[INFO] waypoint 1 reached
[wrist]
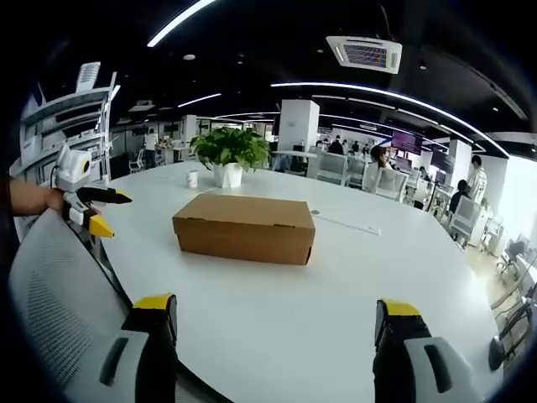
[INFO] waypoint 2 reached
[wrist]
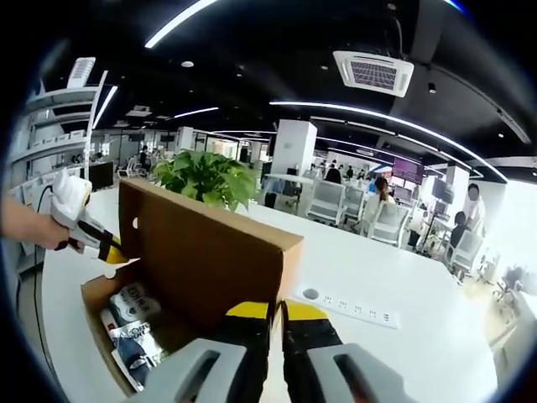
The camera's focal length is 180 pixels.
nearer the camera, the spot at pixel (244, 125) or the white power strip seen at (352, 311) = white power strip seen at (352, 311)
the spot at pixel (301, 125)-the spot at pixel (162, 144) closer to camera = spot at pixel (301, 125)
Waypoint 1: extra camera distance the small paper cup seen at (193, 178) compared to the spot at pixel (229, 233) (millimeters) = 467
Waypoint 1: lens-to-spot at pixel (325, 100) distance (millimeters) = 4610
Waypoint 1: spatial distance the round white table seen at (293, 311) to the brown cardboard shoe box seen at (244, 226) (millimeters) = 177
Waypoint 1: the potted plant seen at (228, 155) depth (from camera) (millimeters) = 691
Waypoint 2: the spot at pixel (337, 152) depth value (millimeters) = 5434
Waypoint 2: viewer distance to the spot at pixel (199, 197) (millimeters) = 521
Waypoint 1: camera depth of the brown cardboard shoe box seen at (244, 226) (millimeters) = 332
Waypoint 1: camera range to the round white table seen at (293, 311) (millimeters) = 251
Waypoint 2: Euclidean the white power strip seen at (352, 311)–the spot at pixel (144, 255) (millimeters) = 462
